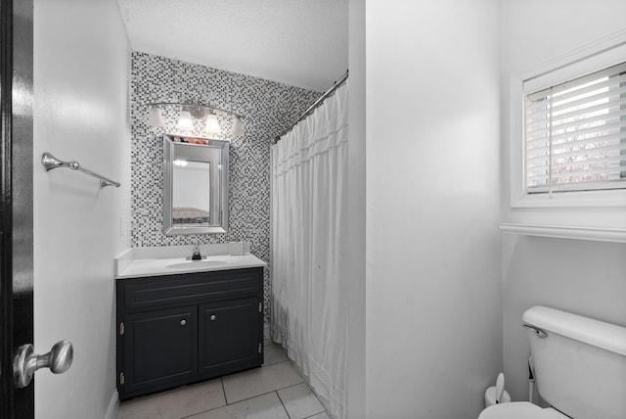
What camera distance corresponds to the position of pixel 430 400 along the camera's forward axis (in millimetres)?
1231

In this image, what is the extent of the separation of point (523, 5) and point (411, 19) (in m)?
0.71

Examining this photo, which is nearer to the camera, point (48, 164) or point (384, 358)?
point (48, 164)

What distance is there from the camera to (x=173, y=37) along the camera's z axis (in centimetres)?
212

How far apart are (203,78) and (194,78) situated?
0.08 metres

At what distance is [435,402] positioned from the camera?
1.24 meters

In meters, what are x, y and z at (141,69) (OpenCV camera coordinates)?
(-1.44, -1.18, 2.32)

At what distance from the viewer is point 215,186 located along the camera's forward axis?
2.58 meters

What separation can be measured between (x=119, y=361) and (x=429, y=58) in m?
2.52

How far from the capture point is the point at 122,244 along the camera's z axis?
6.68 ft

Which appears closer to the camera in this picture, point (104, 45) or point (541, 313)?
point (541, 313)

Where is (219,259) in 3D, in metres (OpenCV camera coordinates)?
(-0.82, 0.44, 2.43)

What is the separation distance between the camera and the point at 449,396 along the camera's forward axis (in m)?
1.28

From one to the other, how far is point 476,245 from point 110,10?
2.46m

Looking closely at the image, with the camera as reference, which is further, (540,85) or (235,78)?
(235,78)

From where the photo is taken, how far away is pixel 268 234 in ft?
9.29

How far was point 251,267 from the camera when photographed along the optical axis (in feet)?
7.22

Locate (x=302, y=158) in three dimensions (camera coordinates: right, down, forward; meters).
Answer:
(-0.08, -0.39, 2.12)

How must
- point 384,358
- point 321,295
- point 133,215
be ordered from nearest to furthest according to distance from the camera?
point 384,358
point 321,295
point 133,215

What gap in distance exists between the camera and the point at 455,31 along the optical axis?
133cm

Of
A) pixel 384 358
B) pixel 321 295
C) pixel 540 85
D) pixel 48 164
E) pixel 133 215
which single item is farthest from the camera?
pixel 133 215

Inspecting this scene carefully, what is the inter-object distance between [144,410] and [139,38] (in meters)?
2.66

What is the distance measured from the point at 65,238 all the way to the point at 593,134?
2152 mm
